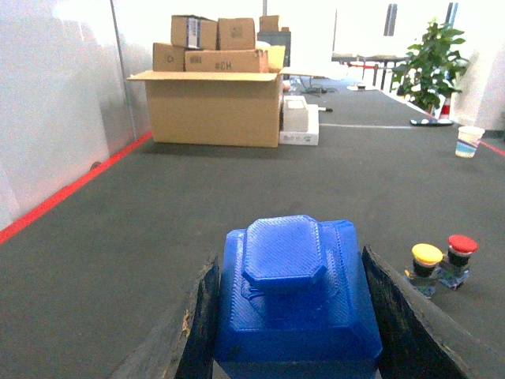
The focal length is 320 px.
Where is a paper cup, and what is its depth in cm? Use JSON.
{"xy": [469, 142], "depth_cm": 103.2}
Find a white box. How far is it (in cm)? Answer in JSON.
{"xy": [300, 125], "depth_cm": 113.5}
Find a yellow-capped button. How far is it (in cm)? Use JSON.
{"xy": [426, 266], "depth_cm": 44.6}
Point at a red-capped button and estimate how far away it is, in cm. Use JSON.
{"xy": [459, 260], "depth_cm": 47.3}
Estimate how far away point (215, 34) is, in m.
1.071
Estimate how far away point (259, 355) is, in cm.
7.7
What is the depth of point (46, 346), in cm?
40.6
